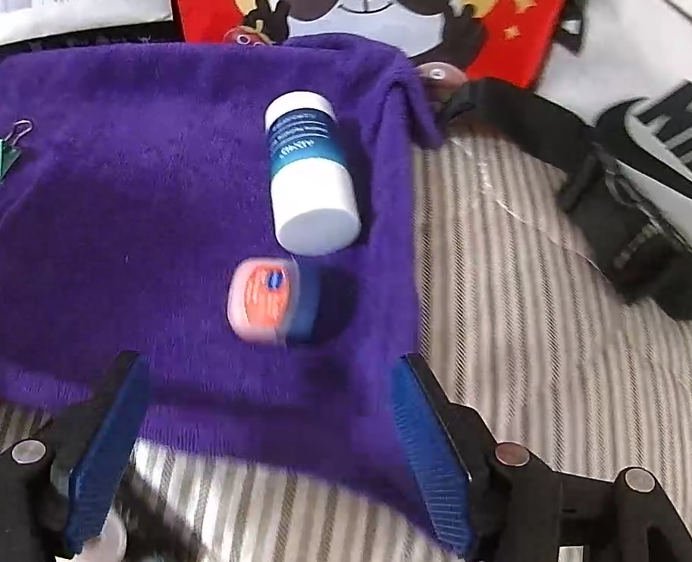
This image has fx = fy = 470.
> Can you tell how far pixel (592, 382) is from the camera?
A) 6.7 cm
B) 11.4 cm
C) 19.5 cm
C
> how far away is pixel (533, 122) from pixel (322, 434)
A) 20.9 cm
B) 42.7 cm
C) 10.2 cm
A
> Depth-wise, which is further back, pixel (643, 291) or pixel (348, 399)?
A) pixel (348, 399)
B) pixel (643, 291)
B
